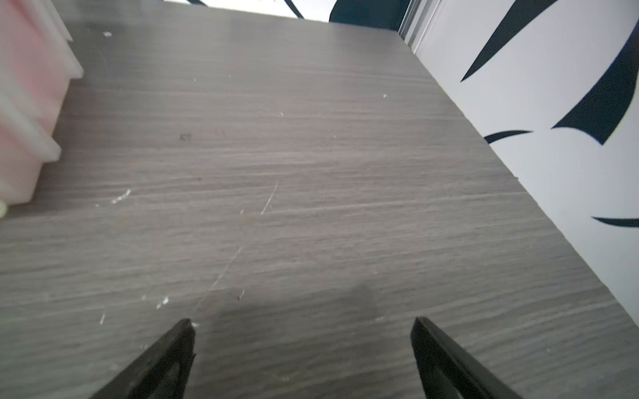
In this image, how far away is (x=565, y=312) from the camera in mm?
151

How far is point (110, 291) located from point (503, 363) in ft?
0.706

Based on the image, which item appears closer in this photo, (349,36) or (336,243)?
(336,243)

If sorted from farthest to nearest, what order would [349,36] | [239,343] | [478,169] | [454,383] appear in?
[349,36] → [478,169] → [239,343] → [454,383]

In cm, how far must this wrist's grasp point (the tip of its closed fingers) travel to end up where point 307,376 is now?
3.2

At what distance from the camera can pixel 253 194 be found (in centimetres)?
15.9

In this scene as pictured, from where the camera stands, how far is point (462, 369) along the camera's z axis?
0.214 feet

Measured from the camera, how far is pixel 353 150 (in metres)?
0.205

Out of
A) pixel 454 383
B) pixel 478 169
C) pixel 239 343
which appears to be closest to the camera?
pixel 454 383

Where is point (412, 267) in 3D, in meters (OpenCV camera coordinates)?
(0.071, 0.042, 0.150)

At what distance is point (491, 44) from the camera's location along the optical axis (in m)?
0.309

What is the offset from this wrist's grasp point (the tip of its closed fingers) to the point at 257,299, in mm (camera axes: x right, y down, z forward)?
(-26, 0, 28)

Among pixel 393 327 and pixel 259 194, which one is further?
pixel 259 194

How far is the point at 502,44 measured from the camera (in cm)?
29.6

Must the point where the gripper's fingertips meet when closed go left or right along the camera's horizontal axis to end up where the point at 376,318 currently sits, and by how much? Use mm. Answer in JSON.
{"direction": "right", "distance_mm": 41}

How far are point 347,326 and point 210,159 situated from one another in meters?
0.143

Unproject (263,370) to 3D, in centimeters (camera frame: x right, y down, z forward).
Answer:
(-2.0, 7.6, 10.6)

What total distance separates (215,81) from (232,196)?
0.135 metres

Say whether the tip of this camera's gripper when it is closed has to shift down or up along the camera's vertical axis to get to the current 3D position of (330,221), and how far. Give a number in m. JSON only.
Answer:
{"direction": "up", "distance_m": 0.037}

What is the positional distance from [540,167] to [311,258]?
1.011ft

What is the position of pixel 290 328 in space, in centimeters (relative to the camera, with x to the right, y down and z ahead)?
(-0.8, 6.3, 11.8)

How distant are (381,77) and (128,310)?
0.335 metres

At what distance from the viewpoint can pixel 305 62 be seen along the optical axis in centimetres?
28.0

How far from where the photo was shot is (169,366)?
0.249 ft

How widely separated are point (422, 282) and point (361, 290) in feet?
0.143

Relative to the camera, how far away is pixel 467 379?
63 mm
